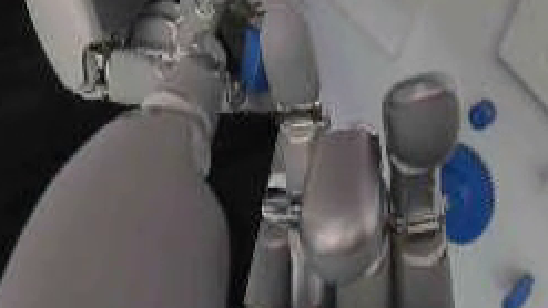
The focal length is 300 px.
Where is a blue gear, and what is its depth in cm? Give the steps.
Pixel: (462, 196)
Edges: (464, 144), (473, 239)
Size in pixels = √((473 - 464)² + (239 - 144)²) = 95 px
Physical size ≈ 5.3 cm
Depth = focal length × physical size / size in pixels = 300 × 5.3 / 95 = 16.7 cm
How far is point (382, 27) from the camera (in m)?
0.21
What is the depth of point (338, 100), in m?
0.31
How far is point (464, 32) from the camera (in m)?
0.15
